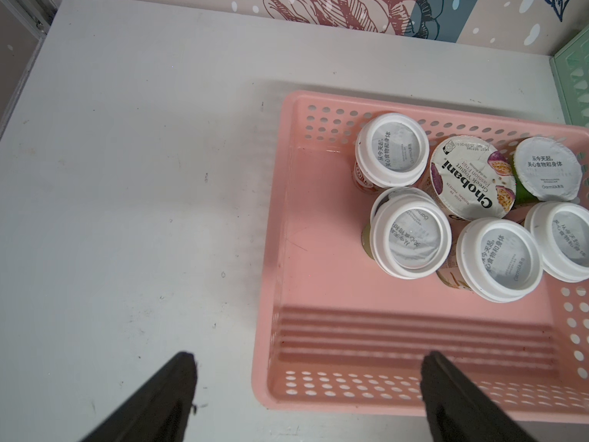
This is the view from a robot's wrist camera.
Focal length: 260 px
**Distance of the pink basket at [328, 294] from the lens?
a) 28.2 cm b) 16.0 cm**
a

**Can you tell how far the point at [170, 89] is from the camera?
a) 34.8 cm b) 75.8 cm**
a

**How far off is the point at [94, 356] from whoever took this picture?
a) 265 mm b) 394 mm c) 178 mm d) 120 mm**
a

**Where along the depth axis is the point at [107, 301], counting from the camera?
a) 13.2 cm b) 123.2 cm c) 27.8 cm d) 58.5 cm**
c

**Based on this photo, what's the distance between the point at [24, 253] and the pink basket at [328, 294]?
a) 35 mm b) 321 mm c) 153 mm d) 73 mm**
b

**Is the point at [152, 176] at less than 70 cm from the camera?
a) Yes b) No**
a

